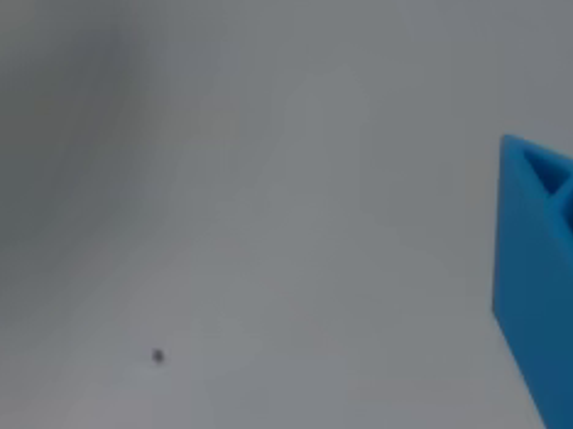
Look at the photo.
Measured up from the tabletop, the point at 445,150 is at 0.0cm.
